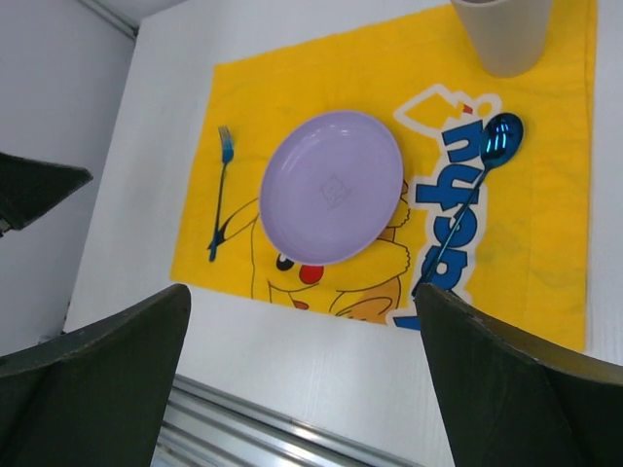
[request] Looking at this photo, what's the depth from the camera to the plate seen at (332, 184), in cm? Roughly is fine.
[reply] about 49 cm
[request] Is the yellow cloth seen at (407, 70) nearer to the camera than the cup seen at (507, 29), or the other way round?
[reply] the cup
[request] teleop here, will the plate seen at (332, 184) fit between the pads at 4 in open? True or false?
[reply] false
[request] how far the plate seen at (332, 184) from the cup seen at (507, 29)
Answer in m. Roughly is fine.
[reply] about 0.24 m
